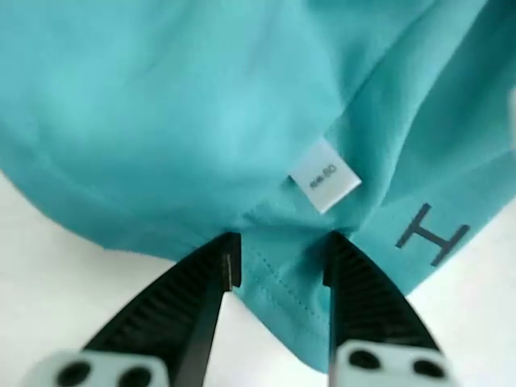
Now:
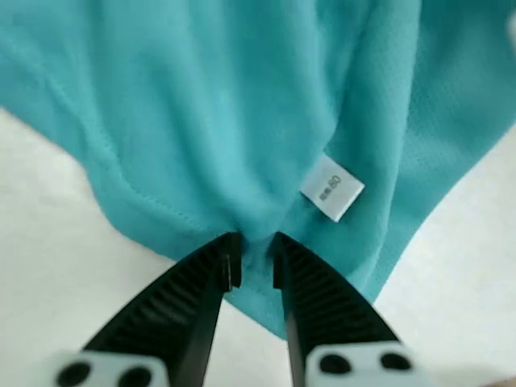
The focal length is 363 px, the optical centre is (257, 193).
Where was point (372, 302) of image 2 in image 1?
hidden
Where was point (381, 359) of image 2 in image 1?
on the gripper
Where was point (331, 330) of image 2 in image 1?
on the gripper
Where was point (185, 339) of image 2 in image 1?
on the gripper
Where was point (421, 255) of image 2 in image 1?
hidden
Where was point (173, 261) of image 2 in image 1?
hidden
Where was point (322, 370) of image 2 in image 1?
on the gripper
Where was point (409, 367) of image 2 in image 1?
on the gripper
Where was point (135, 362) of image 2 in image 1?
on the gripper
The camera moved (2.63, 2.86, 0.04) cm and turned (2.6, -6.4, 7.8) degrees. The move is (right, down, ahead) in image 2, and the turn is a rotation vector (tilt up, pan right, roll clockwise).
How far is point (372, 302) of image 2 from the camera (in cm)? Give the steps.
In image 1: hidden, so can't triangulate
Depth: about 14.8 cm
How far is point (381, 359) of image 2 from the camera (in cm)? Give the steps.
In image 1: it moves with the camera, so can't triangulate
Depth: about 7.6 cm
